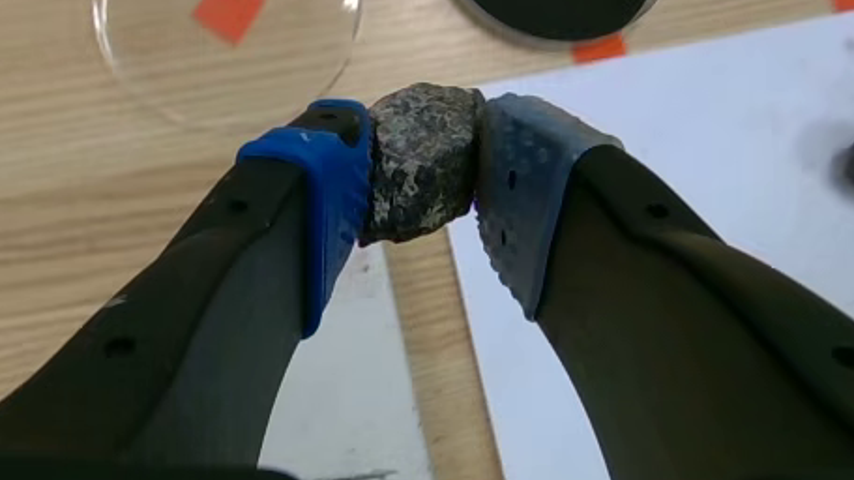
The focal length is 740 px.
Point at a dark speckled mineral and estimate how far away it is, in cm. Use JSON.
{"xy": [426, 160], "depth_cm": 13.6}
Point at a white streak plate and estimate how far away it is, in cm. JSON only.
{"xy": [358, 390], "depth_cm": 22.3}
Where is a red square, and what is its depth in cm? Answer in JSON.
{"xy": [229, 4], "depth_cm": 25.2}
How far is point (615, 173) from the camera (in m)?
0.11
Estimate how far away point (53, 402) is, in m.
0.07
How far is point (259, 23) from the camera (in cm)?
25.1
